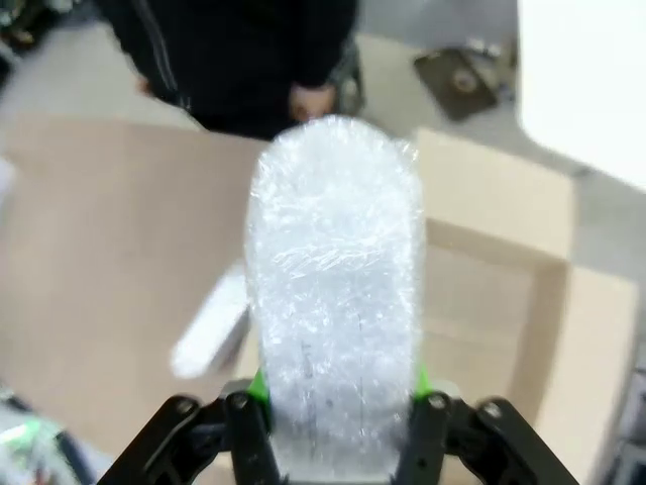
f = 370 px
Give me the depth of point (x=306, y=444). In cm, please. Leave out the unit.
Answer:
10.8
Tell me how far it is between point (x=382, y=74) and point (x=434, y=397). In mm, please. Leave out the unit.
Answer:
1686
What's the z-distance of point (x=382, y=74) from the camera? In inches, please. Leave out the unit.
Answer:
60.4
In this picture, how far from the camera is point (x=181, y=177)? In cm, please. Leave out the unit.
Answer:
56.9
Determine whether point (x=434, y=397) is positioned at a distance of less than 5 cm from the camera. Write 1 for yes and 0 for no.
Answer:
0
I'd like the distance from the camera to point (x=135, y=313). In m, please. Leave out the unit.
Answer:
0.535
